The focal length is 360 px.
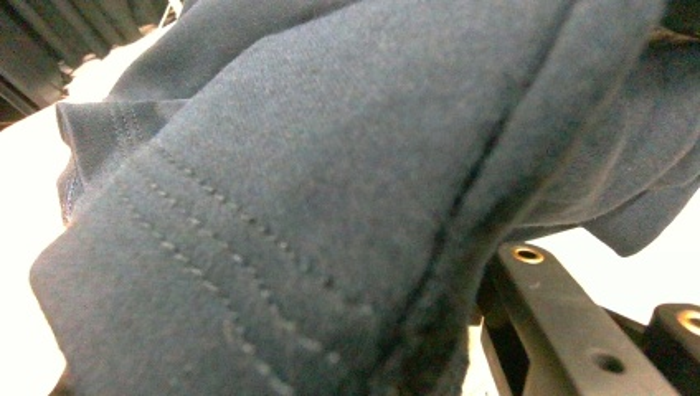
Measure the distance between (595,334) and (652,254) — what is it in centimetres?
17.9

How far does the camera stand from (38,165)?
0.322 metres

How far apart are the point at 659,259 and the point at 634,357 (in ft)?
0.589

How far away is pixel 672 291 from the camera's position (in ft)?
0.588

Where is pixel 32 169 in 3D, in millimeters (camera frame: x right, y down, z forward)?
(-287, -26, 321)

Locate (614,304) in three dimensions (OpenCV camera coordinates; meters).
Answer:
(0.134, 0.054, 0.179)

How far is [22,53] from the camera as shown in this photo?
4.491 feet

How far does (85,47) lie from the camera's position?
1.772 m

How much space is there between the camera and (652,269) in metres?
0.186

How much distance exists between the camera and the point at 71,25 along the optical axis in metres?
1.672

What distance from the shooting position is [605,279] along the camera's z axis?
0.614 feet

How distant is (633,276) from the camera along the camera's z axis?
0.186 meters

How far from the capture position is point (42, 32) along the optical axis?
5.300 ft

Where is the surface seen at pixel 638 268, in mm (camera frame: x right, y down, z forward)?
(152, 37, 188)
